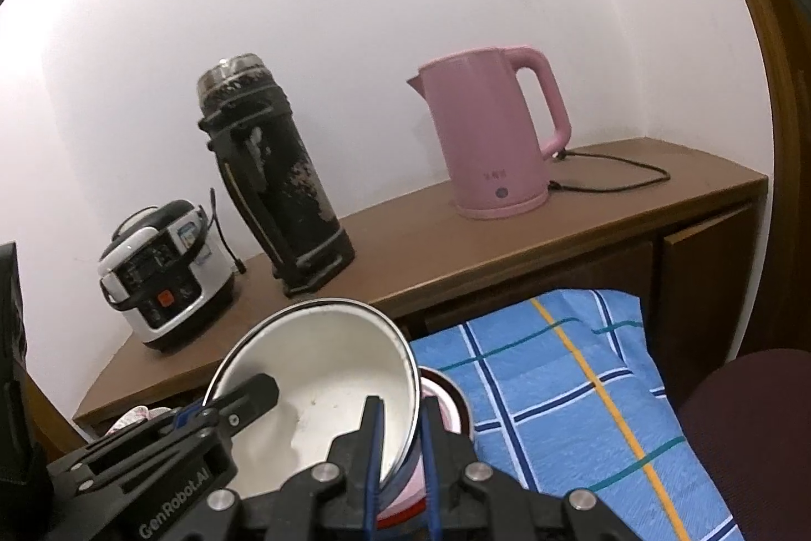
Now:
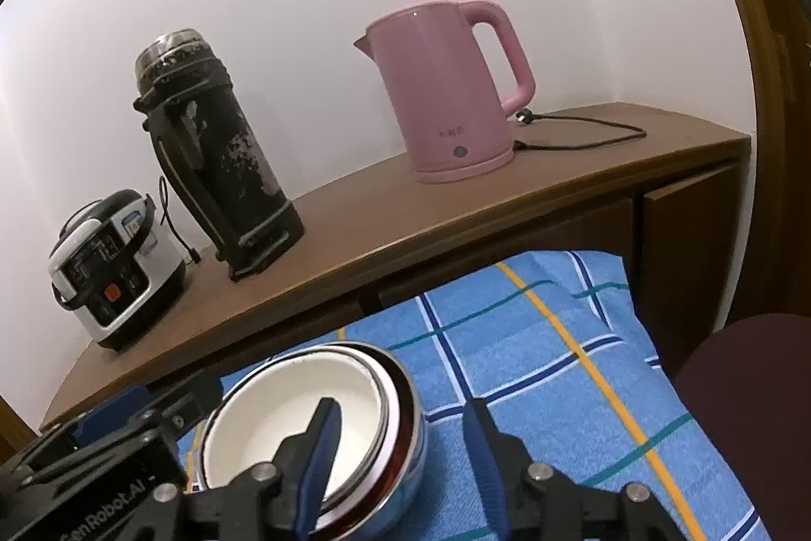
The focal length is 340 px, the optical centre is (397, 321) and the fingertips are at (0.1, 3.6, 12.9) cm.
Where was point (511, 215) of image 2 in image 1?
[545, 257]
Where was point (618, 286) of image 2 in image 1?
[634, 324]
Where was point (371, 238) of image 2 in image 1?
[419, 269]
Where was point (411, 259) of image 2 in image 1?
[456, 292]
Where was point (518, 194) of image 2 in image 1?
[552, 239]
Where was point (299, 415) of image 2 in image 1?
[348, 413]
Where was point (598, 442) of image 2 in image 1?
[606, 455]
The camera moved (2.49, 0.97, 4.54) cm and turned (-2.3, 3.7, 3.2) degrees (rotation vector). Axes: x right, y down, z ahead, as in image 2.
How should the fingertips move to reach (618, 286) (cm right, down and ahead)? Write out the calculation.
Match in image 1: (634, 324)
Lens distortion: too large to triangulate
Estimated depth ≈ 26.3 cm
Right of the camera ≈ 20.3 cm
Down from the camera ≈ -3.2 cm
Offset = (right, down, depth) - fingertips = (20.3, -3.2, 26.3) - (0.1, 3.6, 12.9) = (20.2, -6.8, 13.4) cm
Would closing now pinch that exact spot? no
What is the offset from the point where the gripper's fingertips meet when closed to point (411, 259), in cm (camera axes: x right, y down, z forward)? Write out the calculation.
Match in image 1: (456, 292)
Lens distortion: small
With the camera's turn undone = (456, 292) rotated by (2.3, -3.7, -3.2) degrees = (432, 276)
Parallax in x = 432 - 411 = 21 px
Pixels from centre = 432 - 397 = 35 px
Depth = (focal length × move right - pixels from centre × move ahead) / parallax = (340 × 2.49 - 35 × 4.54) / 21 = (846.6 - 158.9) / 21 = 687.7 / 21 = 32.7 cm
Right of the camera = (x - centre x) × depth / focal length = (411 - 397) × 32.7 / 340 = 1.3 cm
Down from the camera = (y - centre y) × depth / focal length = (259 - 321) × 32.7 / 340 = -6.0 cm
Offset = (right, down, depth) - fingertips = (1.3, -6.0, 32.7) - (0.1, 3.6, 12.9) = (1.2, -9.6, 19.8) cm
Would closing now pinch that exact spot? no
